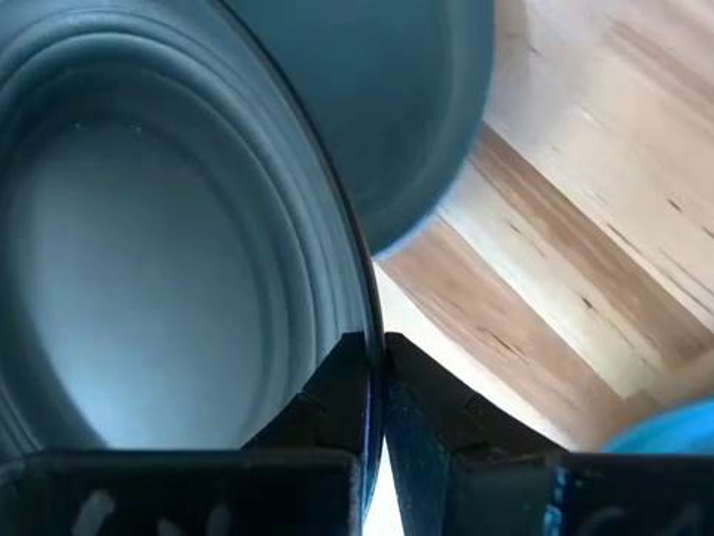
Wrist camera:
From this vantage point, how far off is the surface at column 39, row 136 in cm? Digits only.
14.9

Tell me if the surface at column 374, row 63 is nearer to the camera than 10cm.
No.

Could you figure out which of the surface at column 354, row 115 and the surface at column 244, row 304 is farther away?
surface at column 354, row 115

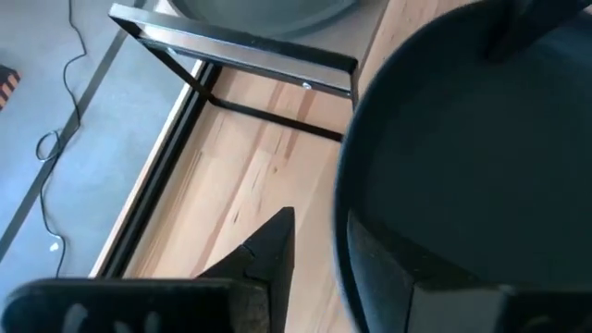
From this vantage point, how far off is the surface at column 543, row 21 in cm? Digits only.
12.8

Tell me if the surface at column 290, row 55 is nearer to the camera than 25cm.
Yes.

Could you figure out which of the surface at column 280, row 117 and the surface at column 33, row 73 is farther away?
surface at column 33, row 73

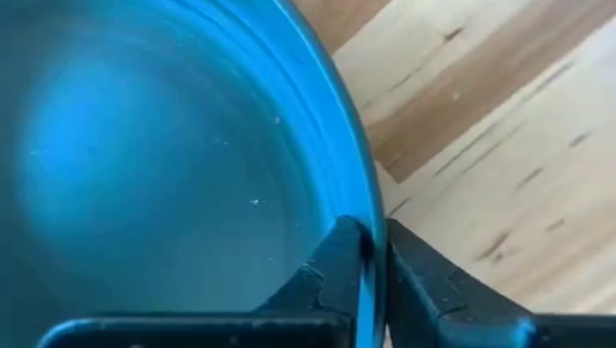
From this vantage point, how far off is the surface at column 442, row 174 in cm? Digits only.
11.9

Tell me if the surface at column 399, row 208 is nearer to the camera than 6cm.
No.

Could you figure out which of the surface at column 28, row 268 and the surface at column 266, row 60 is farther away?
surface at column 28, row 268

